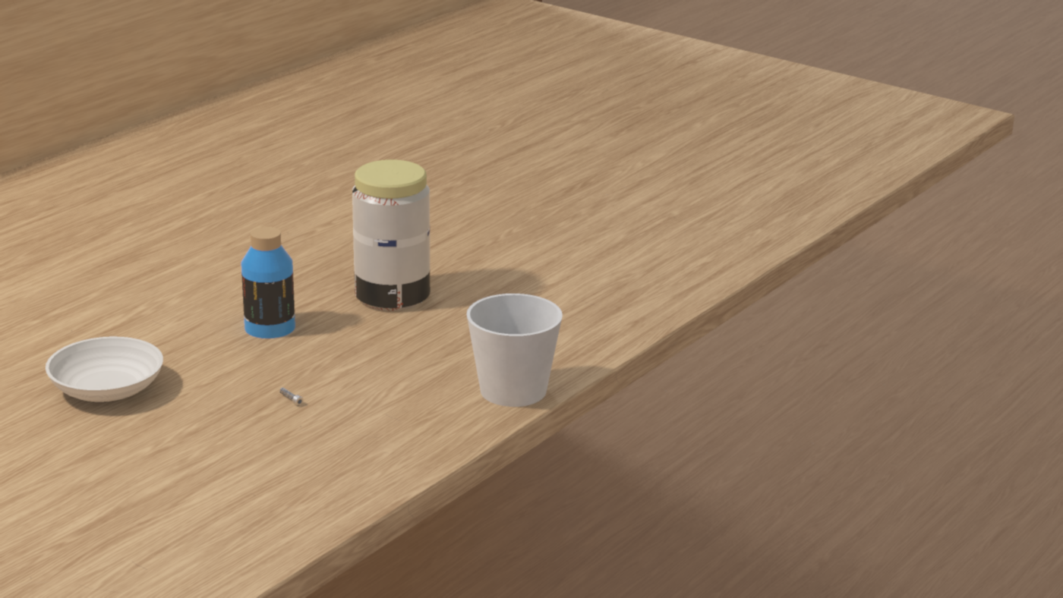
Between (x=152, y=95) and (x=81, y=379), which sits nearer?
(x=81, y=379)

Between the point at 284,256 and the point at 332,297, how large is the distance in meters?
0.12

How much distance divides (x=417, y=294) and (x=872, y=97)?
89.8 cm

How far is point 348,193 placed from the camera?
227.8cm

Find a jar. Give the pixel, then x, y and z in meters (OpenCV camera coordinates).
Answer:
(391, 234), at (-0.143, -0.065, 1.949)

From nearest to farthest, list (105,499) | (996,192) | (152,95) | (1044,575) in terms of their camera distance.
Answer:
(105,499) → (152,95) → (1044,575) → (996,192)

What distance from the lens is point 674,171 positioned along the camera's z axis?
7.735ft

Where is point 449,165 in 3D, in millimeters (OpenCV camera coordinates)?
(-101, -166, 2365)

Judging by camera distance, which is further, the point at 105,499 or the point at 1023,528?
the point at 1023,528

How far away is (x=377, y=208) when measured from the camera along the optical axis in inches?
76.30

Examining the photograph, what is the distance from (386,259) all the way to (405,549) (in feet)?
3.43

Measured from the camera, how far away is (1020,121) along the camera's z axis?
4.66 metres

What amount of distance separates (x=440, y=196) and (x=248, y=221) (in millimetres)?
231

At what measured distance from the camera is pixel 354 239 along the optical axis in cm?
198.2

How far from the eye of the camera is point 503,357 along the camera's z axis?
178.0cm

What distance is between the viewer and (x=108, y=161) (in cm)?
235.7

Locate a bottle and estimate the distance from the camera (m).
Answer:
(268, 286), 1.906 m

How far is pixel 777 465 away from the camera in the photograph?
3.16 metres

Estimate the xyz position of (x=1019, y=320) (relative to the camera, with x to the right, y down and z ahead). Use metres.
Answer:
(0.935, 0.041, 3.667)
